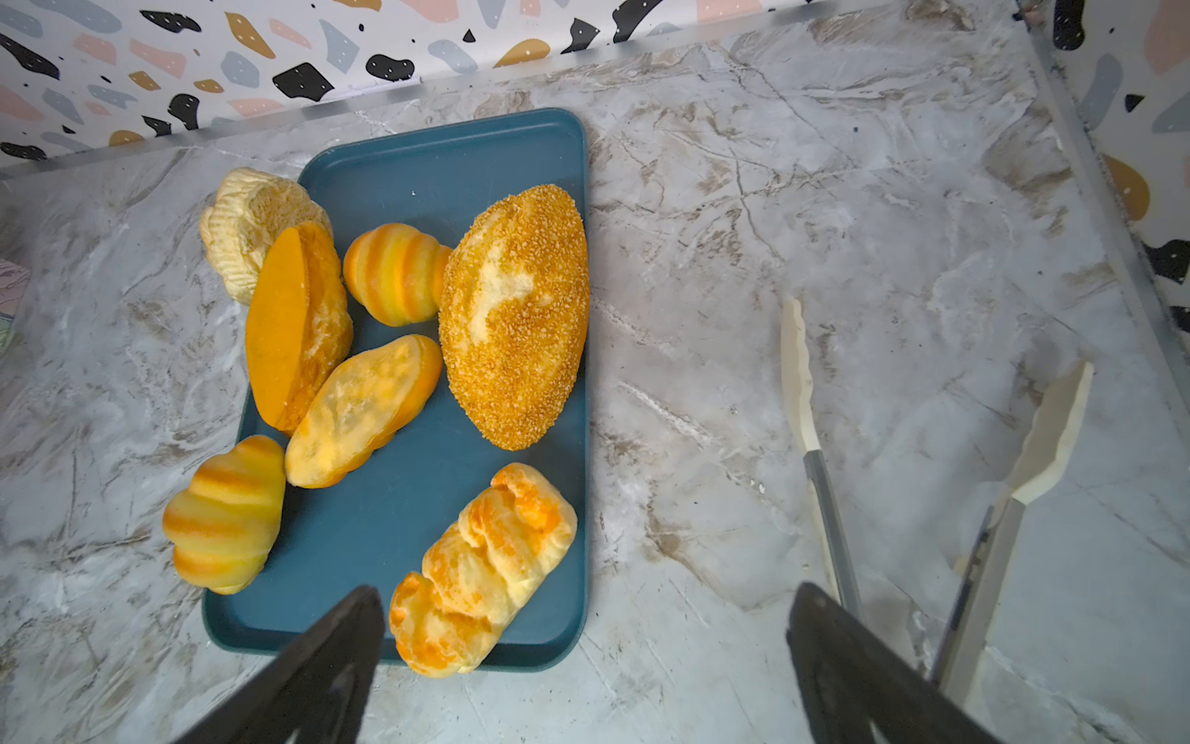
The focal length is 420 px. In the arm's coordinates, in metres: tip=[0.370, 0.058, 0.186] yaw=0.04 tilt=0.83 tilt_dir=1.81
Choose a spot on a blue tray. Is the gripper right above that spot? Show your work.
Blue tray: pixel (413, 515)
Spot straight below the gripper: (640, 558)
Gap right in the picture: about -0.150 m
Gap up in the picture: about 0.025 m
Picture right, in the arm's axes = (cos(yaw), sin(yaw)) = (cos(0.04), sin(0.04)) = (0.999, 0.040)
Picture up, in the arm's axes = (-sin(yaw), cos(yaw)) = (-0.040, 0.999)
Move = gap right * picture right + gap up * picture up = -0.150 * (0.999, 0.040) + 0.025 * (-0.040, 0.999) = (-0.151, 0.019) m
Goal = tip + move = (0.370, 0.058) + (-0.151, 0.019) = (0.219, 0.077) m
Length of the move = sqrt((-0.151)^2 + 0.019^2) = 0.152 m
Lined up (within 0.02 m)? 0.152 >= 0.02, so no
